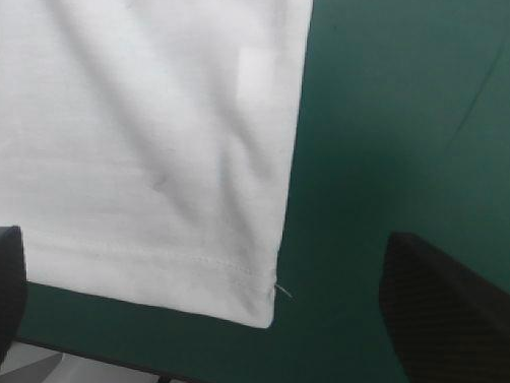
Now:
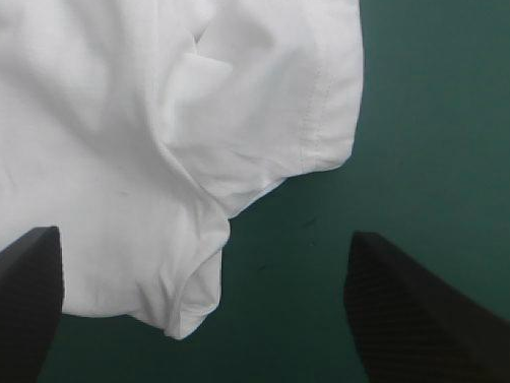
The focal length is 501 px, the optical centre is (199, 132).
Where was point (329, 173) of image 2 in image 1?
out of view
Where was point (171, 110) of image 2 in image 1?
out of view
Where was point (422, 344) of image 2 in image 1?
on the gripper
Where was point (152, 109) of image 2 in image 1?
out of view
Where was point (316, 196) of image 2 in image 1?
out of view
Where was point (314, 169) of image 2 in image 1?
out of view
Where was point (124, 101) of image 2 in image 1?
out of view
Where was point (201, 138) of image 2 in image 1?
out of view
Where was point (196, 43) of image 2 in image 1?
out of view
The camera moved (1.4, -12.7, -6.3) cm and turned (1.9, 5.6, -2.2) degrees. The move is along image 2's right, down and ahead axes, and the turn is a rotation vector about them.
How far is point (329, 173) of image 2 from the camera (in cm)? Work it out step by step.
Same point in image 1: out of view, so can't triangulate
Estimated depth ~ 23.7 cm
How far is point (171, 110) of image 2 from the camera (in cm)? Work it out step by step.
Same point in image 1: out of view, so can't triangulate
Estimated depth ~ 23.2 cm
